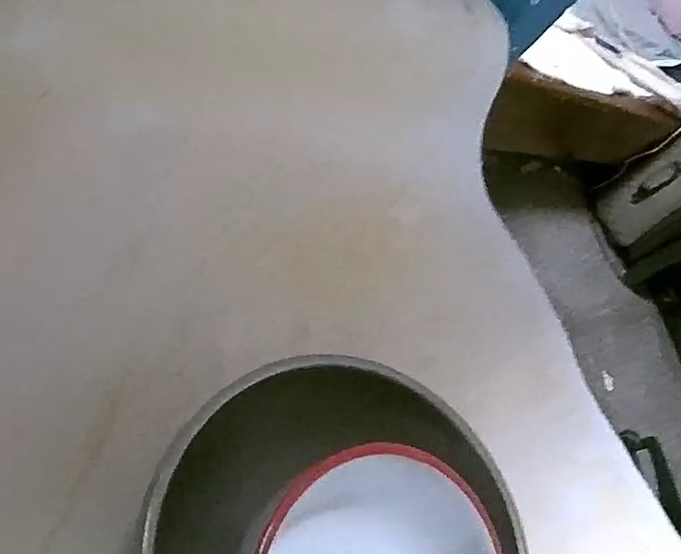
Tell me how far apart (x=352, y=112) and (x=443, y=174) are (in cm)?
6.0

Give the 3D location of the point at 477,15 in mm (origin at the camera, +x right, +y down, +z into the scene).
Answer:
(66, -126, 322)

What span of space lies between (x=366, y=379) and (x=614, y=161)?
6.484 feet

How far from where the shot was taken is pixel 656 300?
6.915 ft

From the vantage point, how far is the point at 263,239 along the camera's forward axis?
271mm

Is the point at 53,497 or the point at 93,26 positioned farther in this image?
the point at 93,26

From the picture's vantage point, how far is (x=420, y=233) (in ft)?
1.075

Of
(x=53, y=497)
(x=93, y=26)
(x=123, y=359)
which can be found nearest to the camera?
(x=53, y=497)

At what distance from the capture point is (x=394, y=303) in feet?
0.970

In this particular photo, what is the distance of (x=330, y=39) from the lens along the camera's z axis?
0.303 m

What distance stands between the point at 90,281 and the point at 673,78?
6.567 ft

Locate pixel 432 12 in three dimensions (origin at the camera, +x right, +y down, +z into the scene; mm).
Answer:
(44, -122, 313)

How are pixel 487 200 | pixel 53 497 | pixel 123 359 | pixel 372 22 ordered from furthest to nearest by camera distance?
pixel 487 200
pixel 372 22
pixel 123 359
pixel 53 497

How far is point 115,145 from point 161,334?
76mm

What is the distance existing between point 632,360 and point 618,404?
0.190 m

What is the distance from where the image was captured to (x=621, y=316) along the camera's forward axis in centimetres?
191.5

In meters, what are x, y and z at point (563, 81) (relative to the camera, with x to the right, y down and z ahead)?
(0.450, -0.410, 1.375)

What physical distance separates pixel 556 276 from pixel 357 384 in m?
1.665

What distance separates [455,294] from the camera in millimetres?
321

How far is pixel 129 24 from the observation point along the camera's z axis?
0.853 ft

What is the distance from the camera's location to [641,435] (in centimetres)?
173.3

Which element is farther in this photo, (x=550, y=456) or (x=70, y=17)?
(x=550, y=456)

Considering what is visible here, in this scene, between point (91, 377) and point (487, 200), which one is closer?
point (91, 377)
